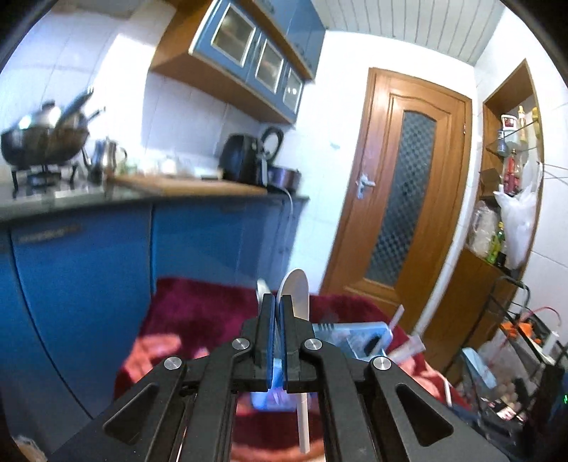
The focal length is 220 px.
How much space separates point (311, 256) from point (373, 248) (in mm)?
475

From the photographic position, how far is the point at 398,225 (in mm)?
1365

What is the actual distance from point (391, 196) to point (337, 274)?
0.693 m

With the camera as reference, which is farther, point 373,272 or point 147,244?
point 373,272

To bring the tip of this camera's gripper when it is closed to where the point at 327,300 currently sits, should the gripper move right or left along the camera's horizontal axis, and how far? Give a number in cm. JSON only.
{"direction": "right", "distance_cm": 13.1}

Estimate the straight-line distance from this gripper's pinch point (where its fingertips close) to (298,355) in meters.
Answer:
0.058

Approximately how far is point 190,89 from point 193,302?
1110 mm

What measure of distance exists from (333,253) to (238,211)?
36.41 inches

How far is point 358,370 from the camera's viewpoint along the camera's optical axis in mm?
64

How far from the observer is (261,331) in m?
0.085

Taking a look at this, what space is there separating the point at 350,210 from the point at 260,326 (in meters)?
1.492

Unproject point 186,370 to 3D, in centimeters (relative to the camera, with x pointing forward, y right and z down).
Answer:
(6.3, -3.3, 4.5)

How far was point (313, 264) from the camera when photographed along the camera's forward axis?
66.12 inches

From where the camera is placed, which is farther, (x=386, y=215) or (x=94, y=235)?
(x=386, y=215)

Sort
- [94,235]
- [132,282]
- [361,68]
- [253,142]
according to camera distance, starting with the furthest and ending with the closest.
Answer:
[361,68], [253,142], [132,282], [94,235]

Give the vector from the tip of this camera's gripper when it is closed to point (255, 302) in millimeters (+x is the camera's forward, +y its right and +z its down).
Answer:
(359, -54, 102)

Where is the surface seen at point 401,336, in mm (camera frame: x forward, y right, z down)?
(438, 298, 226)

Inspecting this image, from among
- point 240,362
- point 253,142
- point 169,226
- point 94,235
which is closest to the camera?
point 240,362

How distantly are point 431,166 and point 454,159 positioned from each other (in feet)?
0.694

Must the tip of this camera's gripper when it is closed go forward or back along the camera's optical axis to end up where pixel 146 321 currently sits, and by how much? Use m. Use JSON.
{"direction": "forward", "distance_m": 0.201}

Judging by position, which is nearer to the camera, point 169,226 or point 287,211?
point 169,226

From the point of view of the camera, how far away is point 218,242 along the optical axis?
0.804 metres

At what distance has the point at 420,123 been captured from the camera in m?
1.143

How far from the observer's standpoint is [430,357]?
1.010 metres

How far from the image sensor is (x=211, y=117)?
1.134 metres

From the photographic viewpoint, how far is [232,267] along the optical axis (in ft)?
3.154

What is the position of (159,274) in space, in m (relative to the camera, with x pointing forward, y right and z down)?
(0.569, -0.350, 0.093)
